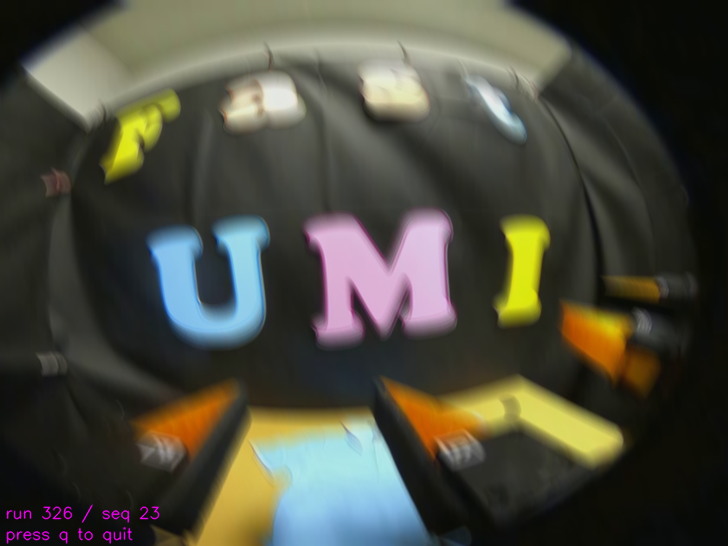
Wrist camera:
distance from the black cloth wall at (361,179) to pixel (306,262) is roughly 27.0 centimeters
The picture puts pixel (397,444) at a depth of 9.4 centimeters.
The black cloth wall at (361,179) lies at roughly 60.8 centimeters from the camera.
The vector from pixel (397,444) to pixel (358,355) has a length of 55.5 centimeters.
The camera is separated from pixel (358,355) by 62.8 centimeters.
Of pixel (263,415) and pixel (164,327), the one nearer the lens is pixel (164,327).
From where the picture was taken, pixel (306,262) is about 58.9 centimeters away.
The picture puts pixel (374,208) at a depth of 61.1 centimeters.
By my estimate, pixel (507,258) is 65.9 centimeters from the camera.
